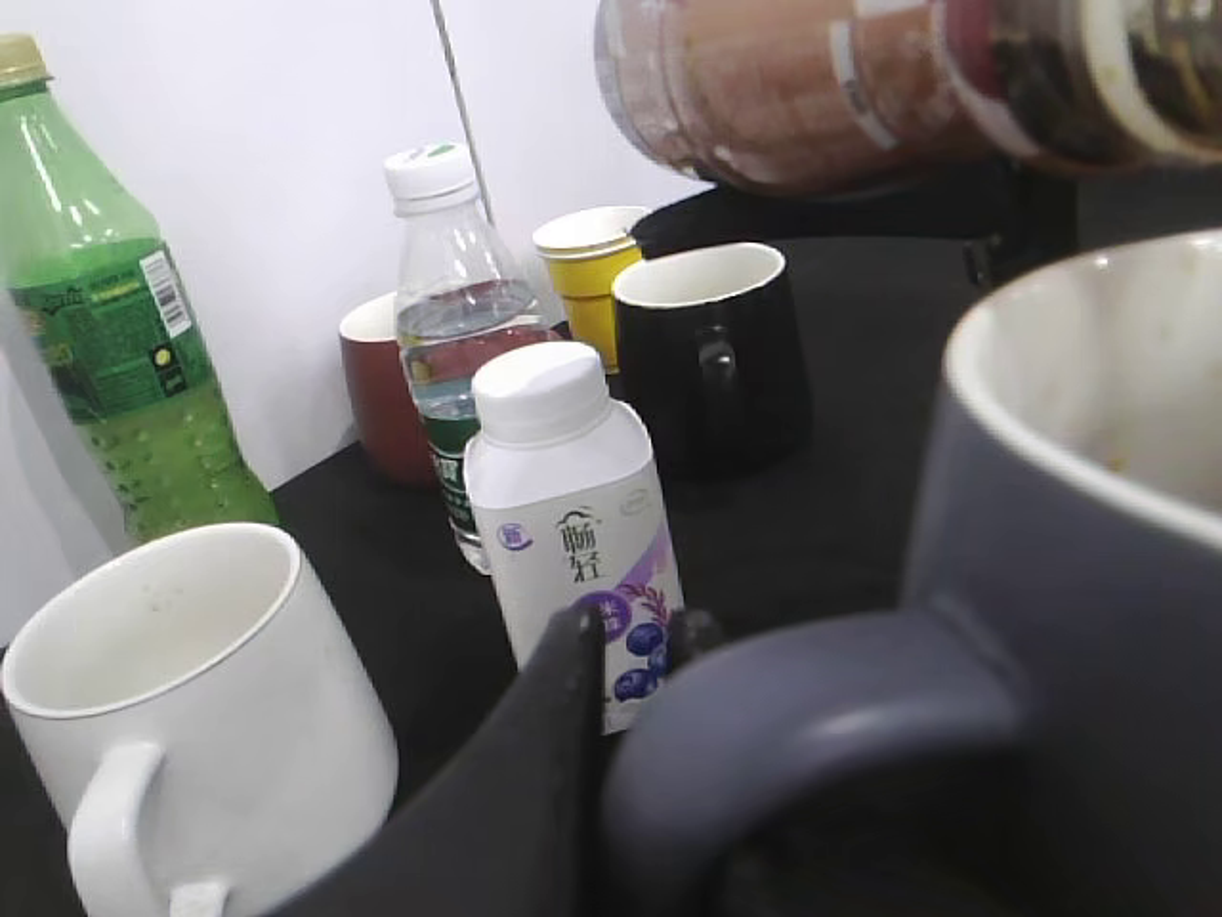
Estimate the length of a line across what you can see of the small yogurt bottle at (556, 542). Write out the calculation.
Physical size ≈ 5.2 cm
Endpoints: (489, 559), (665, 515)
Apparent size = √((665 - 489)² + (559 - 515)²) = 181 px
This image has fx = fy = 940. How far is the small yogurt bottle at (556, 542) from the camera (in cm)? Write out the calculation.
Distance from the camera = focal length × physical size / apparent size = 940 × 5.2 / 181 = 27.0 cm
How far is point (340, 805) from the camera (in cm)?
25.4
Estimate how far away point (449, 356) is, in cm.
34.1
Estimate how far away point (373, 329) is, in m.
0.462
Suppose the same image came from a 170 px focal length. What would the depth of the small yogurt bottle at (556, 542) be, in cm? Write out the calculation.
Distance from the camera = focal length × physical size / apparent size = 170 × 5.2 / 181 = 4.9 cm
